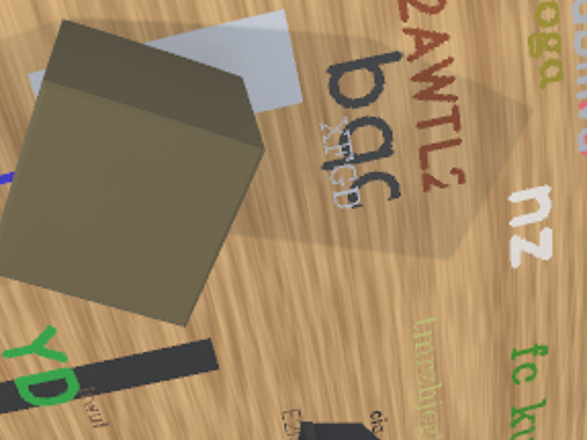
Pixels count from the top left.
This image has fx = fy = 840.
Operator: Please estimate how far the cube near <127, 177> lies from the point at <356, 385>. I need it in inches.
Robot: Approximately 5.0 in
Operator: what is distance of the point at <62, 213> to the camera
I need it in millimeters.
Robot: Approximately 169 mm
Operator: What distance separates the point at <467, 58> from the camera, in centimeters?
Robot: Approximately 21.7 cm
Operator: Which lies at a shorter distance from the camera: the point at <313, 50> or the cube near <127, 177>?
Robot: The cube near <127, 177>
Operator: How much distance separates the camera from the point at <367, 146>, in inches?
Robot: Approximately 8.9 in
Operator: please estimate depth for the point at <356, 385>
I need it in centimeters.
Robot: Approximately 26.6 cm
